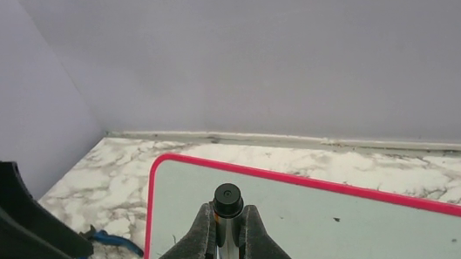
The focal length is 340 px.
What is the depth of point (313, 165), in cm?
61.7
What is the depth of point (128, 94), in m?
0.820
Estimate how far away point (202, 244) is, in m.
0.097
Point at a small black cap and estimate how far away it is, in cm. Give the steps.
Location: (227, 203)
Edge pixels: (228, 183), (228, 217)
Size in pixels = 217 − 183 = 34 px
True size ≈ 1.2 cm
Distance from the camera = focal length × true size ÷ size in pixels = 340 × 1.2 ÷ 34 = 12.0 cm
